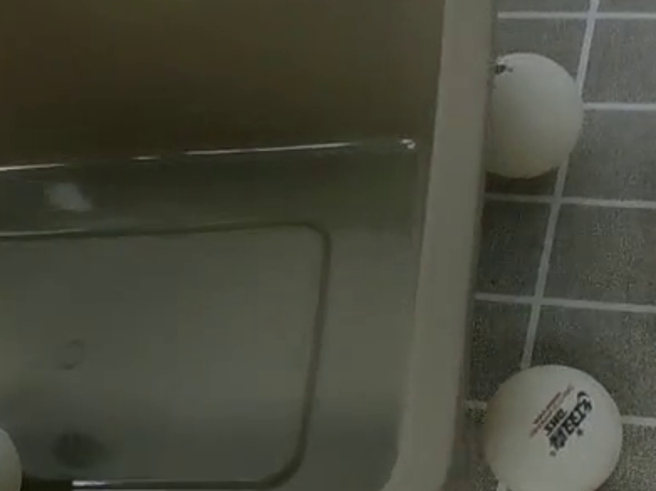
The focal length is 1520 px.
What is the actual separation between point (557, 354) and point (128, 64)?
0.585ft

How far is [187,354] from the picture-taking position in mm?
515

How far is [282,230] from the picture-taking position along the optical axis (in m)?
0.534

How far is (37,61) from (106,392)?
0.119 meters

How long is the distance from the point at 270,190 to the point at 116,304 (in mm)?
68

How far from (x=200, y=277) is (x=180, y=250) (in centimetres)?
1.5

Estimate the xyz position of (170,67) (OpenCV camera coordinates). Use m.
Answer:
(-0.054, -0.061, 0.528)

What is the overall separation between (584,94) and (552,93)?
0.110 feet

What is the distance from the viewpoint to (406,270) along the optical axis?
51.1cm

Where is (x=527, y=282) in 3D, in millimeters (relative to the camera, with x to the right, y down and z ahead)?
(65, 12, 497)

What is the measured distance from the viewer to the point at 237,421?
495 millimetres

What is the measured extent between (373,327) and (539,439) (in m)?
0.094

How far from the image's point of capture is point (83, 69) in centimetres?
53.6

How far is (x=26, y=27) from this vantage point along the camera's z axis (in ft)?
1.726

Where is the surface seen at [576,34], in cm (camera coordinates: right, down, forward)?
(8.7, -7.4, 54.8)

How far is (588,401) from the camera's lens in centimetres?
42.8

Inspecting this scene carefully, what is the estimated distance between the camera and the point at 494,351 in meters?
0.486

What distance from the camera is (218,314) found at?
0.521m
